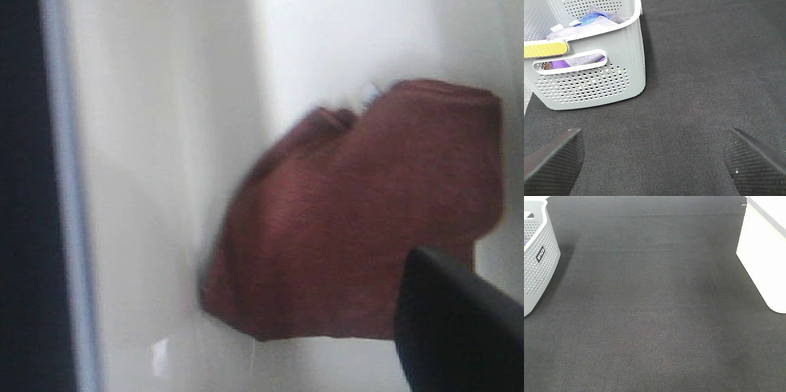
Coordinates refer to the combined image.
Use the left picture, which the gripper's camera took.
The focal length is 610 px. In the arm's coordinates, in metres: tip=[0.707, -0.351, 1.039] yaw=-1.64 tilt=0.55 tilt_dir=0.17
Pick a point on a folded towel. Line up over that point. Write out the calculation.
Folded towel: at (367, 210)
Where the gripper would land: (250, 255)
Offset right in the image: about 0.072 m
Offset up in the image: about 0.028 m
Image right, in the arm's axes = (cos(yaw), sin(yaw)) = (cos(-1.64), sin(-1.64)) = (-0.069, -0.998)
Image up, in the arm's axes = (-sin(yaw), cos(yaw)) = (0.998, -0.069)
Move = offset right * image right + offset up * image up = 0.072 * (-0.069, -0.998) + 0.028 * (0.998, -0.069) = (0.023, -0.074) m
New position = tip + move = (0.707, -0.351) + (0.023, -0.074) = (0.730, -0.425) m
Distance to move = sqrt(0.023^2 + (-0.074)^2) = 0.077 m
Already lined up (within 0.02 m)? 0.077 >= 0.02, so no
